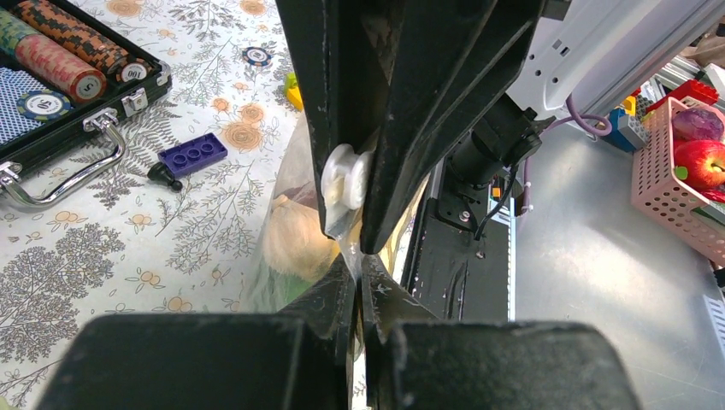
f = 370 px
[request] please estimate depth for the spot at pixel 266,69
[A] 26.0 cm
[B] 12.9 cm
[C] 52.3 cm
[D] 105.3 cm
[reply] [C] 52.3 cm
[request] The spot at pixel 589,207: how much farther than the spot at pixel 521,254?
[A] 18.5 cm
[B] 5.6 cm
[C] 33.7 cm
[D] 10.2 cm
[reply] [D] 10.2 cm
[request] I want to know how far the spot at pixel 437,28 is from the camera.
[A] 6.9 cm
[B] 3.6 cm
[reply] [A] 6.9 cm
